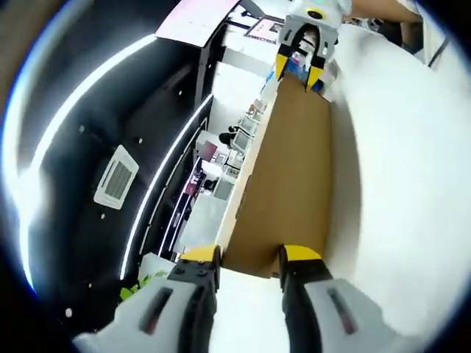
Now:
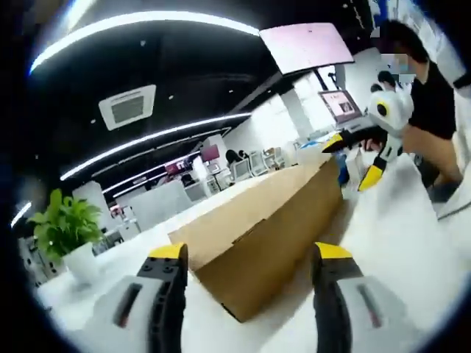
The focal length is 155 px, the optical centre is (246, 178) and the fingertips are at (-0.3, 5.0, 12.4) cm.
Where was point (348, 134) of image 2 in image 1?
[286, 47]
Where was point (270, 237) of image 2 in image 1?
[275, 191]
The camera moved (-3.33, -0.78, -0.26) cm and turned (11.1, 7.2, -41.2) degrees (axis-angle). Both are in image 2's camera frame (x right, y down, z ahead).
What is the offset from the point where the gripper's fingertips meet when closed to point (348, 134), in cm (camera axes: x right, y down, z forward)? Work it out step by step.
In image 1: (286, 47)
Lens distortion: too large to triangulate
Depth by eye ~ 22.9 cm
Right of the camera ~ 18.5 cm
Down from the camera ~ -8.1 cm
Offset = (right, down, depth) - fingertips = (18.5, -8.1, 22.9) - (-0.3, 5.0, 12.4) = (18.8, -13.1, 10.5) cm
Is that point where the fingertips would close? no
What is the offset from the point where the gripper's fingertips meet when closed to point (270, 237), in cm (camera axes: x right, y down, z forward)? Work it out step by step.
In image 1: (275, 191)
Lens distortion: small
Without the rotation = (275, 191) rotated by (-11.1, -7.2, 41.2) degrees = (231, 229)
Parallax in x = 231 - 270 = -39 px
Pixels from centre = 231 - 246 = -15 px
Depth = (focal length * move right - pixels from centre * move ahead) / parallax = (155 * (-3.33) - (-15) * (-0.26)) / (-39) = (-516.15 - 3.9) / (-39) = -520.05 / (-39) = 13.3 cm
Right of the camera ~ 2.2 cm
Down from the camera ~ 5.4 cm
Offset = (right, down, depth) - fingertips = (2.2, 5.4, 13.3) - (-0.3, 5.0, 12.4) = (2.5, 0.4, 0.9) cm
Is that point where the fingertips would close? maybe
